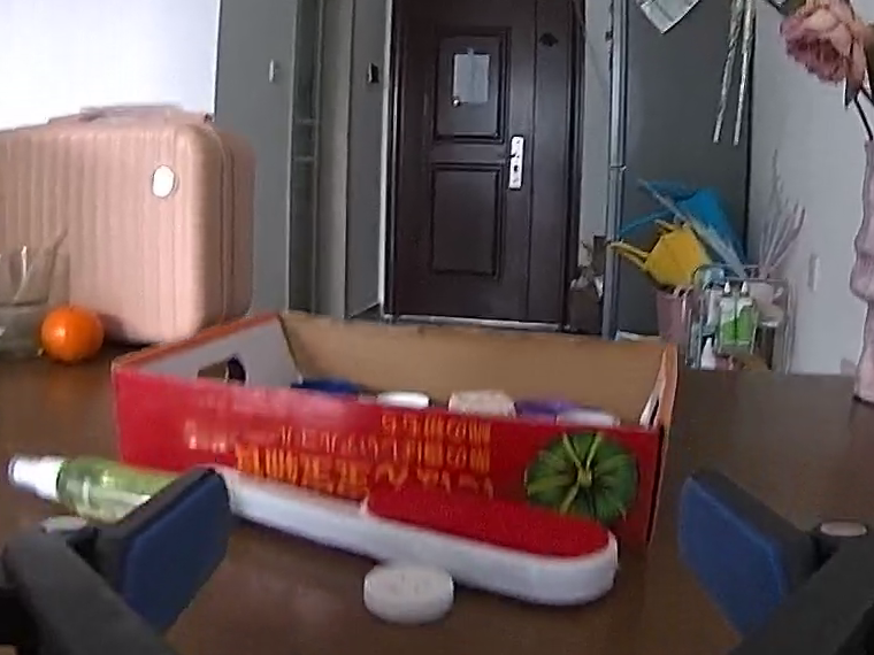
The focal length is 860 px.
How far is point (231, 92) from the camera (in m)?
3.19
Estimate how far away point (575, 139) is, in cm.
498.6
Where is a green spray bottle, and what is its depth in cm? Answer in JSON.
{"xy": [99, 483], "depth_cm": 42.1}
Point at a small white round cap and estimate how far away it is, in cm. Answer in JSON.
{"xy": [409, 592], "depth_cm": 35.8}
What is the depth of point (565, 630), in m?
0.34
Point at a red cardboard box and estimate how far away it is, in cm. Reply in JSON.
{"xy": [386, 446], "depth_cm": 44.6}
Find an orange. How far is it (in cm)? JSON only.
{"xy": [70, 333], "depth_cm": 76.6}
